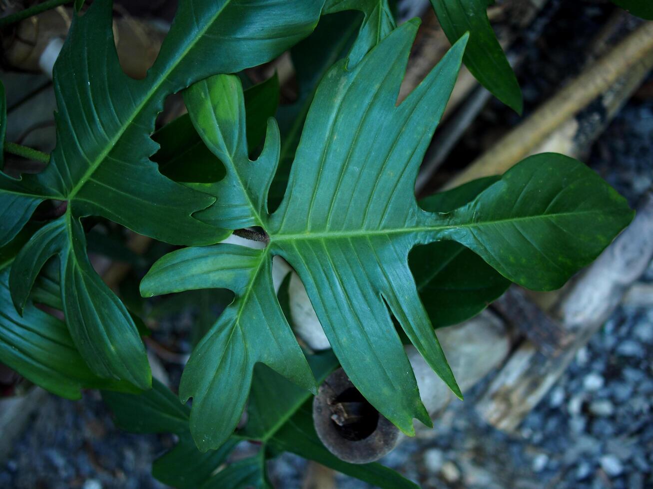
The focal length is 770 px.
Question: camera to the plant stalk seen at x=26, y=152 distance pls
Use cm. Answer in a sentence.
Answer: The plant stalk seen at x=26, y=152 has a depth from the camera of 45.7 cm.

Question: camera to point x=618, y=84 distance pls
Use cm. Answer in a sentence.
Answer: Point x=618, y=84 has a depth from the camera of 68.4 cm.

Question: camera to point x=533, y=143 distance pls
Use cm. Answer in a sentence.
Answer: Point x=533, y=143 has a depth from the camera of 68.3 cm.

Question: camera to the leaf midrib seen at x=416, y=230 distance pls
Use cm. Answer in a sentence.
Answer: The leaf midrib seen at x=416, y=230 has a depth from the camera of 41.5 cm.

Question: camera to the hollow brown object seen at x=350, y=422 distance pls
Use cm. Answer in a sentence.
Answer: The hollow brown object seen at x=350, y=422 has a depth from the camera of 49.7 cm.

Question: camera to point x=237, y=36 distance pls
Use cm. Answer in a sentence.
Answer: Point x=237, y=36 has a depth from the camera of 40.9 cm.

